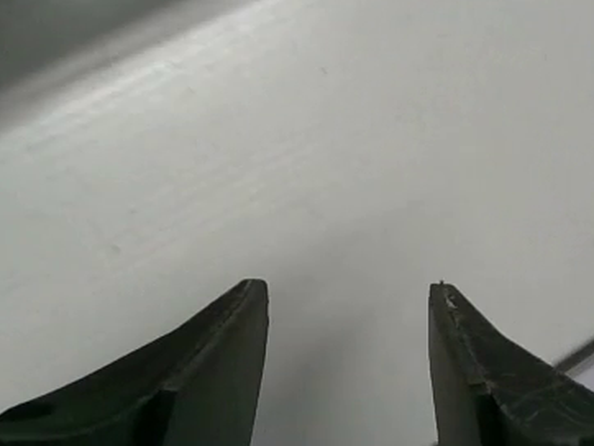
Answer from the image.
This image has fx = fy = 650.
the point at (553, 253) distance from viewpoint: 259mm
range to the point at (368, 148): 242mm
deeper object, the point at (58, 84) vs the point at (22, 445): The point at (58, 84)
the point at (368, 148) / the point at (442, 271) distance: 57mm
